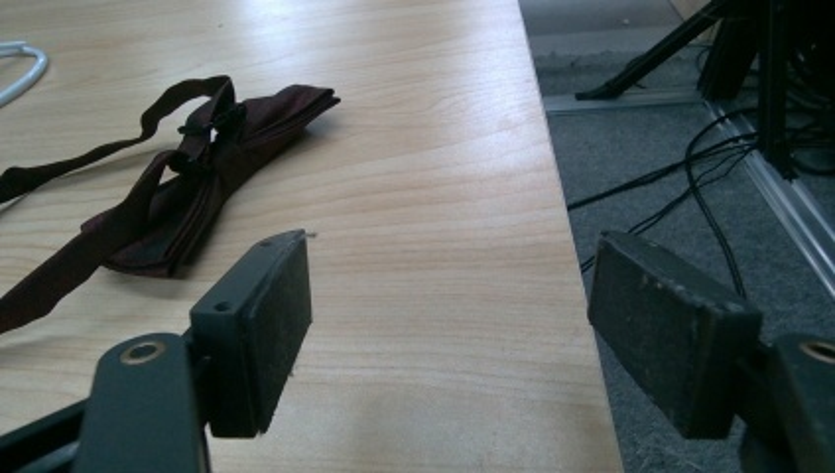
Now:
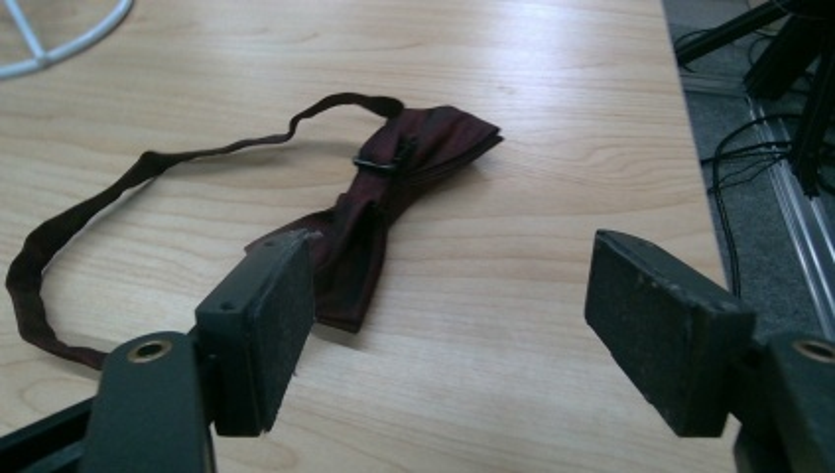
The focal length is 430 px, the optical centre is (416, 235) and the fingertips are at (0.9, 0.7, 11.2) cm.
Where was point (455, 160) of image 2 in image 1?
[288, 122]
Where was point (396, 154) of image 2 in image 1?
[216, 116]
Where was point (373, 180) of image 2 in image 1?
[195, 142]
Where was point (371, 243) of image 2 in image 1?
[193, 197]
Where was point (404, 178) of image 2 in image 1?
[237, 143]
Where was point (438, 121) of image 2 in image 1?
[280, 96]
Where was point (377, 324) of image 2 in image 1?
[202, 274]
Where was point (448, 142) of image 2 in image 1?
[288, 112]
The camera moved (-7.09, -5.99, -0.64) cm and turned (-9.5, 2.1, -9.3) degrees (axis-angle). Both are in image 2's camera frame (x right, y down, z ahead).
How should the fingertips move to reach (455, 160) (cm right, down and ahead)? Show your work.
Match in image 1: (288, 122)
Lens distortion: small
Without the rotation = (288, 122) rotated by (9.5, -2.1, 9.3) degrees = (289, 17)
Parallax in x = 289 - 455 = -166 px
Pixels from centre = 289 - 416 = -127 px
Depth = (focal length · move right - pixels from centre · move ahead) / parallax = (430 · (-7.09) - (-127) · (-0.64)) / (-166) = (-3048.7 - 81.28) / (-166) = -3129.98 / (-166) = 18.9 cm
Right of the camera = (x - centre x) · depth / focal length = (455 - 416) · 18.9 / 430 = 1.7 cm
Down from the camera = (y - centre y) · depth / focal length = (160 - 235) · 18.9 / 430 = -3.3 cm
Offset = (right, down, depth) - fingertips = (1.7, -3.3, 18.9) - (0.9, 0.7, 11.2) = (0.8, -4.0, 7.7) cm
Between the fingers? no
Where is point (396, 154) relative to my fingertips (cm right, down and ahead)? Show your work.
Match in image 1: (216, 116)
Lens distortion: small
Without the rotation = (216, 116) rotated by (9.5, -2.1, 9.3) degrees = (212, -4)
Parallax in x = 212 - 396 = -184 px
Pixels from centre = 212 - 416 = -204 px
Depth = (focal length · move right - pixels from centre · move ahead) / parallax = (430 · (-7.09) - (-204) · (-0.64)) / (-184) = (-3048.7 - 130.56) / (-184) = -3179.26 / (-184) = 17.3 cm
Right of the camera = (x - centre x) · depth / focal length = (396 - 416) · 17.3 / 430 = -0.8 cm
Down from the camera = (y - centre y) · depth / focal length = (154 - 235) · 17.3 / 430 = -3.3 cm
Offset = (right, down, depth) - fingertips = (-0.8, -3.3, 17.3) - (0.9, 0.7, 11.2) = (-1.7, -4.0, 6.1) cm
Between the fingers? no
